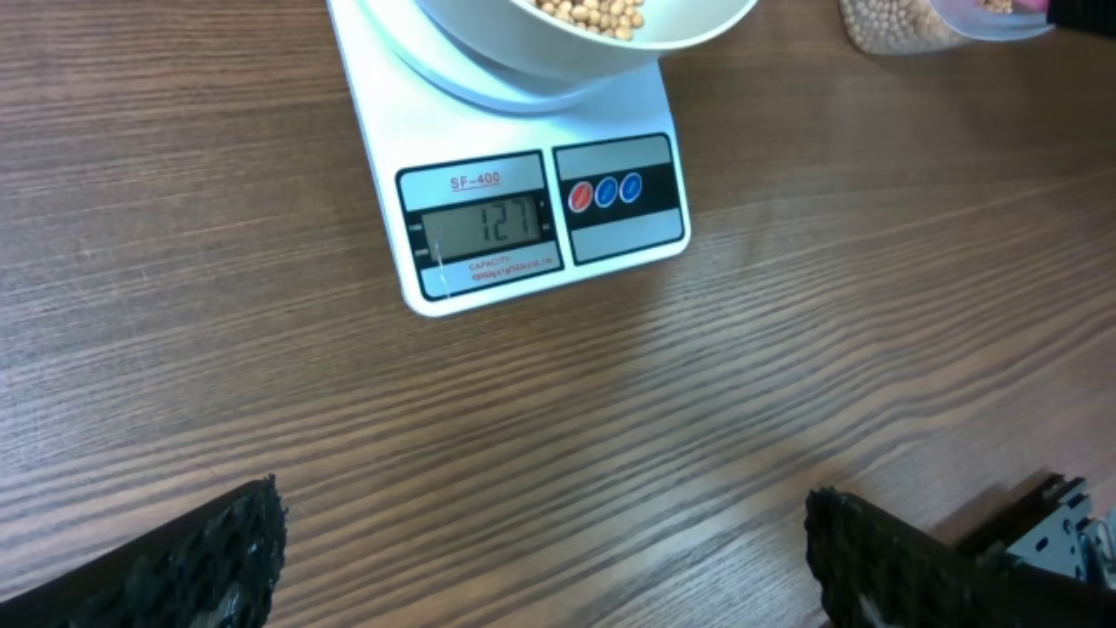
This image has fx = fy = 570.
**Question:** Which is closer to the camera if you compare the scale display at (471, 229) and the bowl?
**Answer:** bowl

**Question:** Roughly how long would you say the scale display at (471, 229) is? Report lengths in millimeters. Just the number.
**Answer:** 49

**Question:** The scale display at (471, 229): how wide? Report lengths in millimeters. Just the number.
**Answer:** 19

